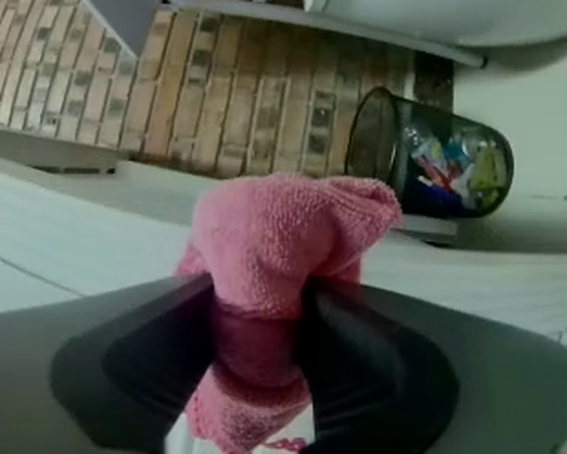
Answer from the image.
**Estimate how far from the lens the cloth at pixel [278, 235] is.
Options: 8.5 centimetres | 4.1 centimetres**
8.5 centimetres

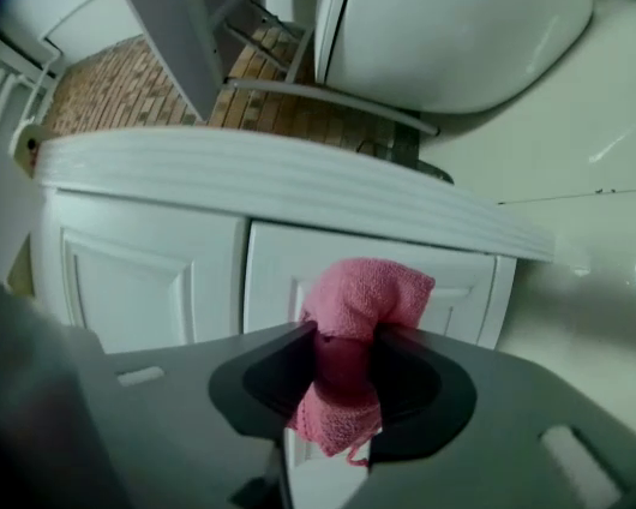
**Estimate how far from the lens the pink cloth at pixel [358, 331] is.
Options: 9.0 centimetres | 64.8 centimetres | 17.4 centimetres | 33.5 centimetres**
9.0 centimetres

